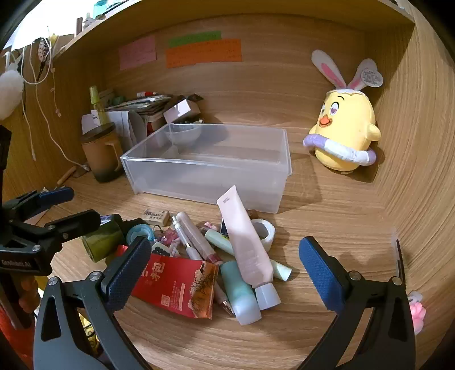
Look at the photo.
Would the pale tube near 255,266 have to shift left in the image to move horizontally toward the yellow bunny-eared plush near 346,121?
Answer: no
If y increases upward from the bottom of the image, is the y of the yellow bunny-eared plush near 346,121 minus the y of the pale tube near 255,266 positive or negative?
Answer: positive
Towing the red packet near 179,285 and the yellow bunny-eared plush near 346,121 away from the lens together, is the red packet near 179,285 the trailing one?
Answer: yes
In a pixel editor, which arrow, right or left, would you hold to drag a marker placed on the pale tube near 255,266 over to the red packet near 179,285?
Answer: left
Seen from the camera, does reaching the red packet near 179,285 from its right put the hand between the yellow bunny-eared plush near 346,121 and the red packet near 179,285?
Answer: yes
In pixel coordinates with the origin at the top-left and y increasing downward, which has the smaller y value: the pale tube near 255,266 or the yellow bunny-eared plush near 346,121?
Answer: the yellow bunny-eared plush
